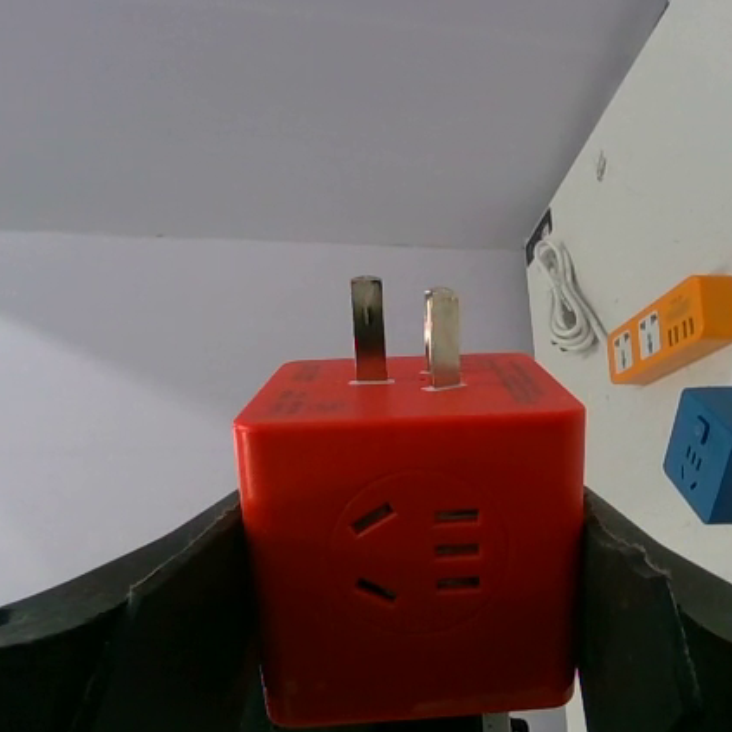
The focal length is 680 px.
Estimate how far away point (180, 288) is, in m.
0.912
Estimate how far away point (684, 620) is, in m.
0.078
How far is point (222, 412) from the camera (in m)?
0.890
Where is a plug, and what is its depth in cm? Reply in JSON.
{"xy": [410, 485], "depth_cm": 11.1}
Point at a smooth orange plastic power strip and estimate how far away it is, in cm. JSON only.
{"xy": [691, 321], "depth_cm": 49.3}
